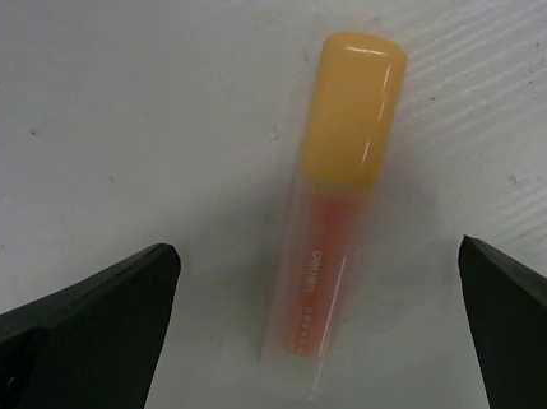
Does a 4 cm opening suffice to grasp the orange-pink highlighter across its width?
Yes
